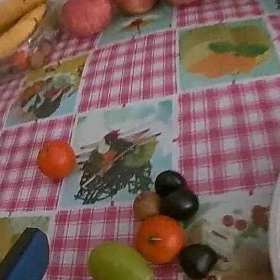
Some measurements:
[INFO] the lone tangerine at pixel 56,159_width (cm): 4
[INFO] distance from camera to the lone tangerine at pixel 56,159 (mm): 298
